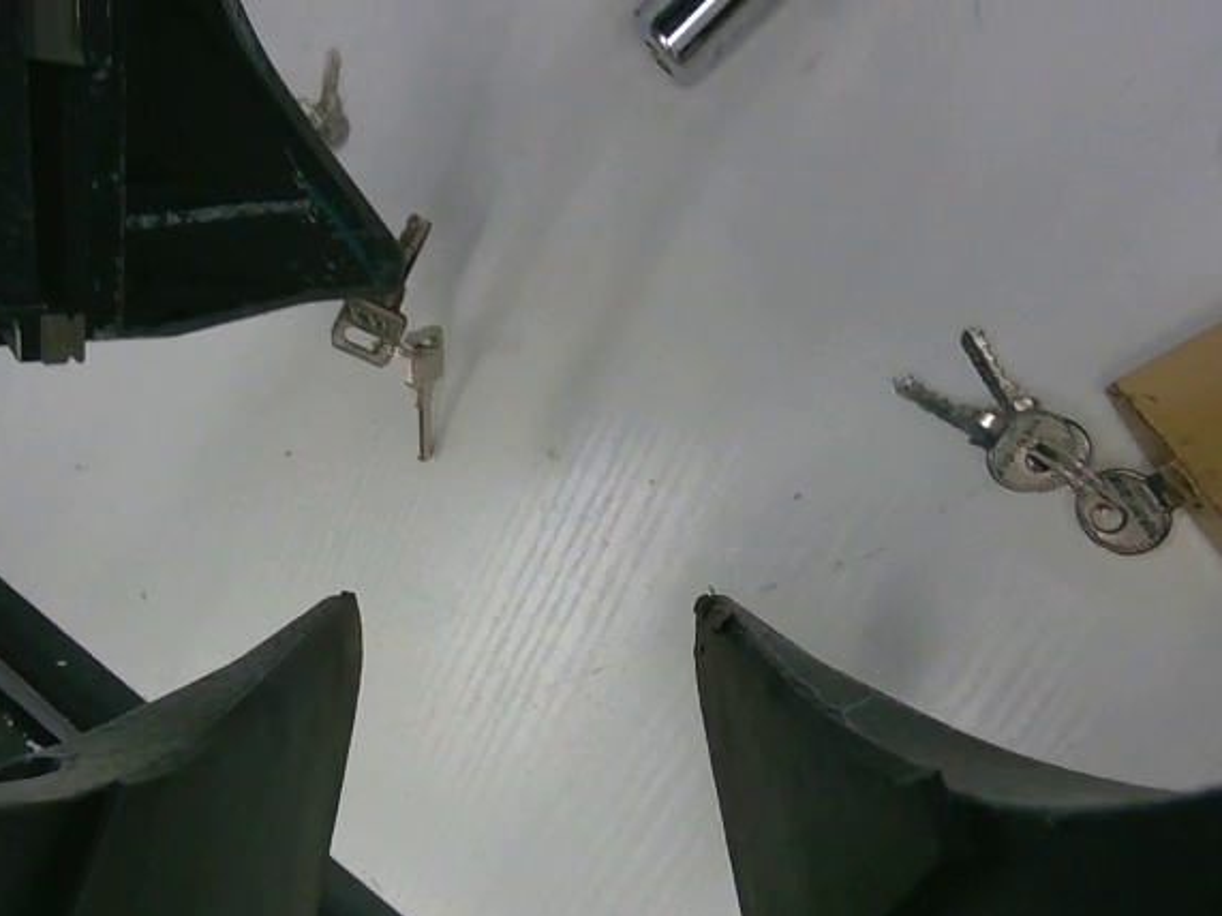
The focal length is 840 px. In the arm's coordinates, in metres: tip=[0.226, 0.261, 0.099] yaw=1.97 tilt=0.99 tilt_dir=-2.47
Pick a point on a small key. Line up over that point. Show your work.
Small key: pixel (420, 347)
Where the gripper would land: (652, 591)
Gap right in the picture ≈ -0.072 m
Gap up in the picture ≈ 0.075 m
Picture right, in the arm's axes = (cos(yaw), sin(yaw)) = (cos(1.97), sin(1.97)) = (-0.389, 0.921)
Picture up, in the arm's axes = (-sin(yaw), cos(yaw)) = (-0.921, -0.389)
Move = gap right · picture right + gap up · picture up = -0.072 · (-0.389, 0.921) + 0.075 · (-0.921, -0.389) = (-0.041, -0.095) m
Target = tip + move = (0.226, 0.261) + (-0.041, -0.095) = (0.185, 0.166) m
Length of the move = √((-0.041)² + (-0.095)²) = 0.103 m
Already lined up (within 0.02 m)? 0.103 ≥ 0.02, so no
